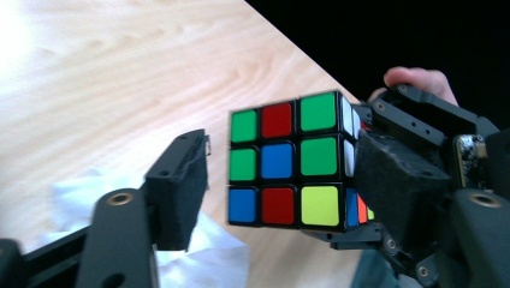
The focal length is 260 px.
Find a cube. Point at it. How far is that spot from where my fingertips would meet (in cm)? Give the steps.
Where the fingertips would meet: pixel (277, 148), depth ≈ 11.2 cm
Cube: pixel (279, 159), depth ≈ 11.7 cm
Forward = object depth − fingertip depth = 11.7 − 11.2 = 0.5 cm
Right of the fingertips ≈ 0.1 cm
Down from the fingertips ≈ 0.5 cm
Straight-line distance = √(forward² + right² + down²) = √(0.5² + 0.1² + 0.5²) = 0.7 cm
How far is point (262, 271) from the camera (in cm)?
21.1
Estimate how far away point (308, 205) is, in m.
0.106
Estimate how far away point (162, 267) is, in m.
0.180
